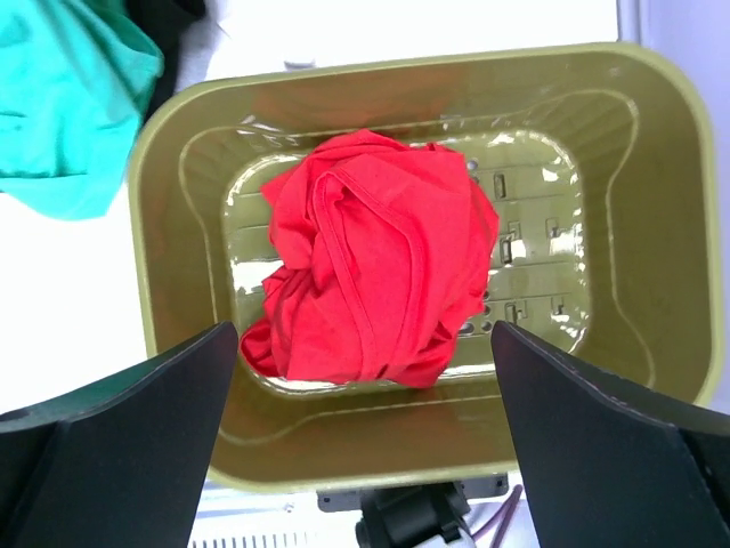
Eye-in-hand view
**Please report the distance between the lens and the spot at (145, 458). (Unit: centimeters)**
About 9.1 centimeters

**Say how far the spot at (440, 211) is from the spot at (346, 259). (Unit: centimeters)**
About 8.3 centimeters

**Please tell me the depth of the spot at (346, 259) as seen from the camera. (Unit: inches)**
About 13.6 inches

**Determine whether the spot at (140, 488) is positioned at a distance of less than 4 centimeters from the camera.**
No

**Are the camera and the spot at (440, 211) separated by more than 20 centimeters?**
Yes

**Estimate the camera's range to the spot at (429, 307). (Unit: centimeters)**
About 34.3 centimeters

